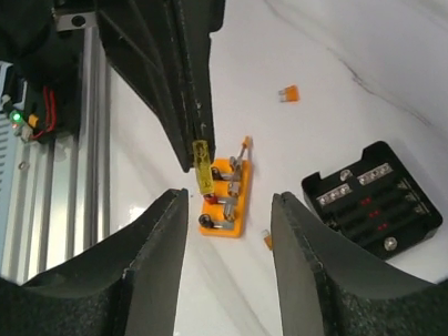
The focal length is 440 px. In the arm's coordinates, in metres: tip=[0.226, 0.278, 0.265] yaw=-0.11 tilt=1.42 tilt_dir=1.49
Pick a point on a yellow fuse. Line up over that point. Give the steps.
Yellow fuse: at (203, 165)
Spot straight below the gripper: (283, 321)
Gap right in the picture ≈ -0.010 m
Gap up in the picture ≈ 0.020 m
Picture right, in the arm's axes = (cos(yaw), sin(yaw)) = (cos(-0.11), sin(-0.11)) = (0.994, -0.110)
Picture up, in the arm's axes = (-sin(yaw), cos(yaw)) = (0.110, 0.994)
Move = gap right × picture right + gap up × picture up = -0.010 × (0.994, -0.110) + 0.020 × (0.110, 0.994) = (-0.008, 0.021) m
Goal = tip + move = (0.226, 0.278) + (-0.008, 0.021) = (0.218, 0.299) m
Length of the move = √((-0.008)² + 0.021²) = 0.022 m
Lined up before moving (within 0.02 m)? 0.022 ≥ 0.02, so no
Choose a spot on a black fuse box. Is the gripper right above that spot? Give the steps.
Black fuse box: at (373, 202)
Spot straight below the gripper: (283, 321)
Gap right in the picture ≈ 0.083 m
Gap up in the picture ≈ 0.088 m
Picture right, in the arm's axes = (cos(yaw), sin(yaw)) = (cos(-0.11), sin(-0.11)) = (0.994, -0.110)
Picture up, in the arm's axes = (-sin(yaw), cos(yaw)) = (0.110, 0.994)
Move = gap right × picture right + gap up × picture up = 0.083 × (0.994, -0.110) + 0.088 × (0.110, 0.994) = (0.092, 0.078) m
Goal = tip + move = (0.226, 0.278) + (0.092, 0.078) = (0.318, 0.356) m
Length of the move = √(0.092² + 0.078²) = 0.121 m
Lined up (within 0.02 m)? 0.121 ≥ 0.02, so no
